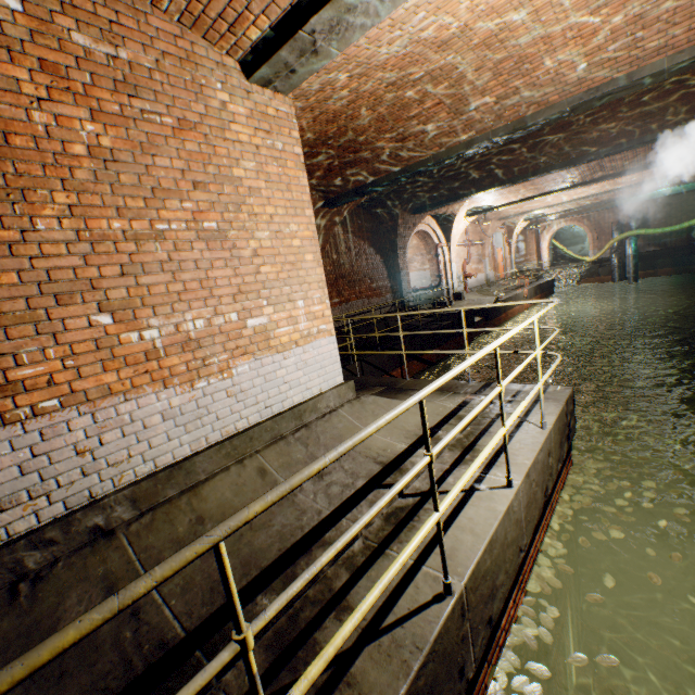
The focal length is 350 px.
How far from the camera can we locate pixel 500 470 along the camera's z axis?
3.34 metres

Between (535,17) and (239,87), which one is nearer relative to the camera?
(239,87)

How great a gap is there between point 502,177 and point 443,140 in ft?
16.7

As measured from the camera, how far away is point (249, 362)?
12.2ft

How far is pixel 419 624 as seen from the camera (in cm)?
200

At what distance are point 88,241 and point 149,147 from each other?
102 cm

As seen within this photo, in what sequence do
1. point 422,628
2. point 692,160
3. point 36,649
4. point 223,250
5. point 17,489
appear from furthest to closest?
point 692,160
point 223,250
point 17,489
point 422,628
point 36,649

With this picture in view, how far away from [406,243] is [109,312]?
13.3m

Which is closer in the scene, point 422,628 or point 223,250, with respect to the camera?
point 422,628

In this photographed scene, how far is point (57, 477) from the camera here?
2520 mm

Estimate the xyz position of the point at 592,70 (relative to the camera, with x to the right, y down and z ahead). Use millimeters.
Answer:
(3727, -4223, 5289)

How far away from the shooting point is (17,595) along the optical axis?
2.18 meters

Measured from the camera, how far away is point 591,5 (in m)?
4.20

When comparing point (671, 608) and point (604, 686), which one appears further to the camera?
point (671, 608)

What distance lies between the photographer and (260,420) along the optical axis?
380cm

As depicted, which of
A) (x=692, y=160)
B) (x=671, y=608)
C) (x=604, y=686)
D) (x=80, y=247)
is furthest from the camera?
(x=692, y=160)

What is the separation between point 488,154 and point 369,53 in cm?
651

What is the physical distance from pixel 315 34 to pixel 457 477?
4.38 meters

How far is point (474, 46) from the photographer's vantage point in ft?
15.1

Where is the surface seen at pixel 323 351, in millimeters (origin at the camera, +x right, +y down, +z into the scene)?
(-318, 50, 4527)

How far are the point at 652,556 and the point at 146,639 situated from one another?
1077cm

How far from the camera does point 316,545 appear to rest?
103 inches

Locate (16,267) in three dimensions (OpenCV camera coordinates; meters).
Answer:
(-2.26, -0.55, 2.38)
